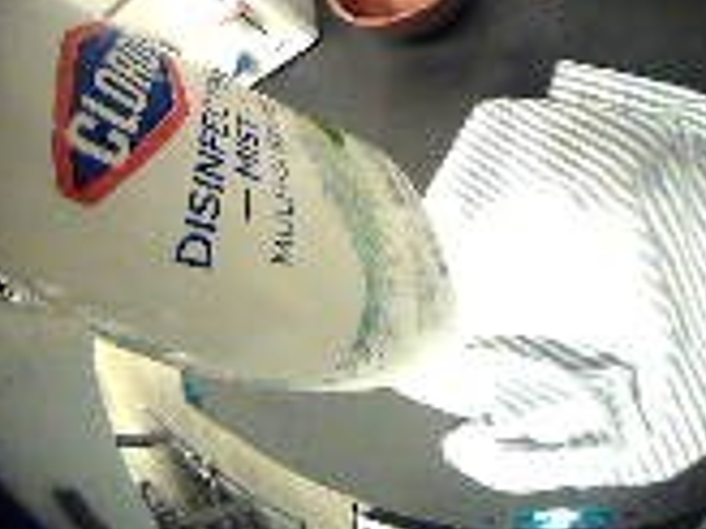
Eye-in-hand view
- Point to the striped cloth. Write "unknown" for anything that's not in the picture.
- (626, 273)
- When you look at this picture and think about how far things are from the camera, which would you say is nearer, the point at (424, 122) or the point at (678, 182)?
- In this photo, of the point at (424, 122) and the point at (678, 182), the one closer to the camera is the point at (678, 182).
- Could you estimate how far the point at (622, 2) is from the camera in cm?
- From the viewpoint of this photo, the point at (622, 2) is 18 centimeters away.
